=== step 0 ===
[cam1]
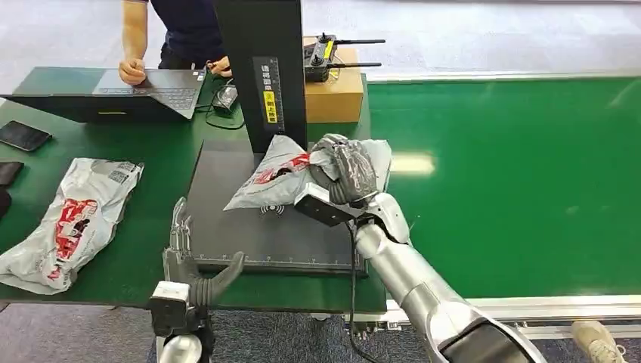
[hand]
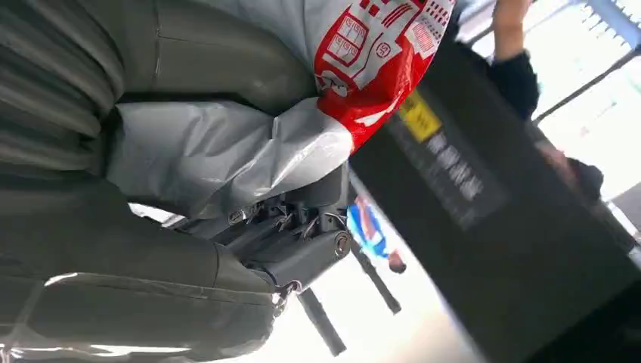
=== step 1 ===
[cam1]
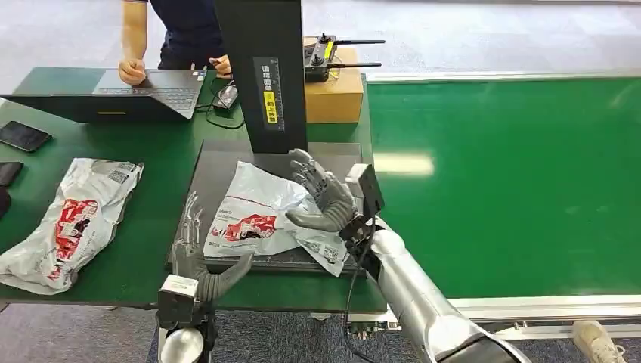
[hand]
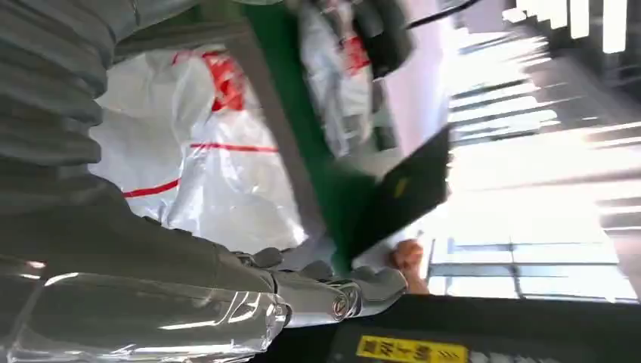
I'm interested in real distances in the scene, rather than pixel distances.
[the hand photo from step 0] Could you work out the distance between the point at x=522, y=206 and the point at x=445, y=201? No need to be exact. 60 millimeters
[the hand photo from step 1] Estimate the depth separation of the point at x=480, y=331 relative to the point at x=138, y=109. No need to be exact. 52 millimeters
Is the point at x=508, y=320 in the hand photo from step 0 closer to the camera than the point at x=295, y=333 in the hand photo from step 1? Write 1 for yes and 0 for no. 1
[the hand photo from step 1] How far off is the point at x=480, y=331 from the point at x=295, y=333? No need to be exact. 175 millimeters
